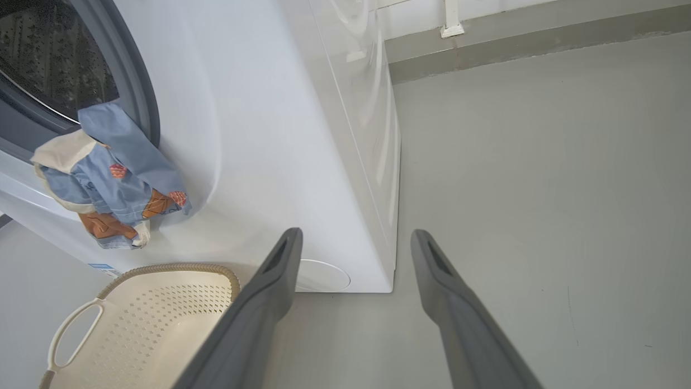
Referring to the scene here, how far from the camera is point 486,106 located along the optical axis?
65.3 cm

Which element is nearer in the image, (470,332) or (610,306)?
(470,332)

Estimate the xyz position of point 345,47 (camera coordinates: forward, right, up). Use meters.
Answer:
(0.254, 0.001, 0.139)

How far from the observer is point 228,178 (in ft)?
0.857

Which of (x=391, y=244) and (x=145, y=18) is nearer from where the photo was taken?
(x=145, y=18)

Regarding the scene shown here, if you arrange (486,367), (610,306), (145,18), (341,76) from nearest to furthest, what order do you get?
(486,367), (145,18), (341,76), (610,306)

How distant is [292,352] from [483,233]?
1.179 ft

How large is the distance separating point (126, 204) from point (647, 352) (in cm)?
59.5

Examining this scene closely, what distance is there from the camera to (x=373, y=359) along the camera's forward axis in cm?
37.9

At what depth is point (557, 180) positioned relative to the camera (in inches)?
18.27

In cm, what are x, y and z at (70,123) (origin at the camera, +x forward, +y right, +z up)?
(36.9, -38.8, 10.0)

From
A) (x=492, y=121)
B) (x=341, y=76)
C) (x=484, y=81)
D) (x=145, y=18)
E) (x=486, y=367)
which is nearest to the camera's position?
(x=486, y=367)

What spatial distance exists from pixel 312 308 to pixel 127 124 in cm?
36.2

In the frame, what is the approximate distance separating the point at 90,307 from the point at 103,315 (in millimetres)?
24

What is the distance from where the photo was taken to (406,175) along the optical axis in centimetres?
58.7

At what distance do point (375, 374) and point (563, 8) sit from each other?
103.0 cm

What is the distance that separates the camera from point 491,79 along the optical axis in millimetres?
722

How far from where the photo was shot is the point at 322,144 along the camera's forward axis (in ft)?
0.708

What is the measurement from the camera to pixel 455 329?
0.065 metres

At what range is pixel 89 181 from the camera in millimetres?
278

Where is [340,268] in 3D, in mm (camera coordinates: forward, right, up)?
(368, -6, -99)

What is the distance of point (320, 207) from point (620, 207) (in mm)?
463

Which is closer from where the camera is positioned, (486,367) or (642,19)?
(486,367)
